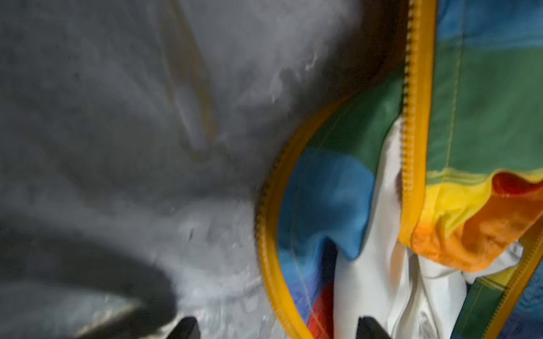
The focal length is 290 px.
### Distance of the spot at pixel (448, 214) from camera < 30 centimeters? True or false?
True

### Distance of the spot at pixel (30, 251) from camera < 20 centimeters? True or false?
True

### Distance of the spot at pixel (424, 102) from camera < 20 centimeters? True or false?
True

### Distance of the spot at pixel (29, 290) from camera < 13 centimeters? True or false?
True

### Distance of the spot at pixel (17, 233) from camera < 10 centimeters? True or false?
True

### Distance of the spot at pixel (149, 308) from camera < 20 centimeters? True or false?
True

